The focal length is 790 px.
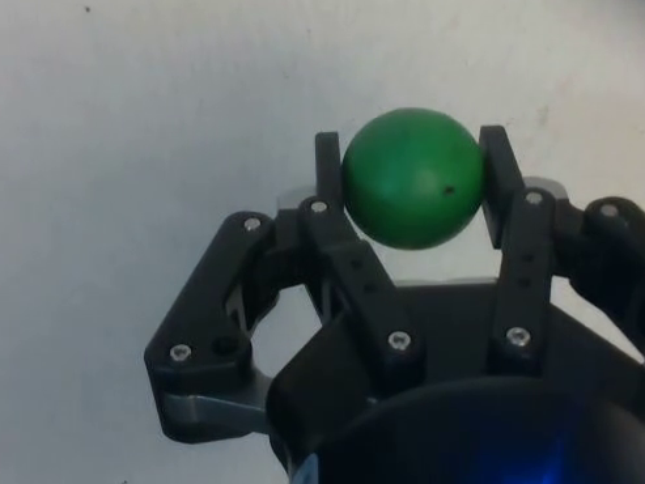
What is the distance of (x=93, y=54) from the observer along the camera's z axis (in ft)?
1.304

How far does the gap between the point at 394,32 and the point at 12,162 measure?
212mm

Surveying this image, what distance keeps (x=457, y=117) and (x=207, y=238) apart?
0.500ft

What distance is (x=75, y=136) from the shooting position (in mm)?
420

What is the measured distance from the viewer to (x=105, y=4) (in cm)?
38.5

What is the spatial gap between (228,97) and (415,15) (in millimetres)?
100

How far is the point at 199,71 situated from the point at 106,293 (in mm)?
151

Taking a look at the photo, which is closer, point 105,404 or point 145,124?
point 145,124

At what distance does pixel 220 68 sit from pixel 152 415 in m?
0.240

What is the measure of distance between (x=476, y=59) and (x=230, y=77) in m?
0.120

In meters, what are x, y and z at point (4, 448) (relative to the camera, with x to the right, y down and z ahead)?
(-0.216, 0.140, 0.537)

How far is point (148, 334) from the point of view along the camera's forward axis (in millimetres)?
484

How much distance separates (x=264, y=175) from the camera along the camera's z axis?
0.427m

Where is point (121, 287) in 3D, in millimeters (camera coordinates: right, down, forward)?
(-119, 27, 467)

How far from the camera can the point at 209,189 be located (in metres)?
0.432

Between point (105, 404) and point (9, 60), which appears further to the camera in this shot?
point (105, 404)

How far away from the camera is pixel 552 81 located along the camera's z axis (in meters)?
0.393

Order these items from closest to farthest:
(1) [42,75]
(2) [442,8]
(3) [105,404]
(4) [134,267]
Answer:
(2) [442,8]
(1) [42,75]
(4) [134,267]
(3) [105,404]

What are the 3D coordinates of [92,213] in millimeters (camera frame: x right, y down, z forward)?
(-128, -16, 443)

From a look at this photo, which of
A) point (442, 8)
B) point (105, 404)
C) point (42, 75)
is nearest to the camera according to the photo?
point (442, 8)

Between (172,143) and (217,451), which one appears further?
(217,451)

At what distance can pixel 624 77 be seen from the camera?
1.283 feet

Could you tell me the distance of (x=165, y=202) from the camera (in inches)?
17.21
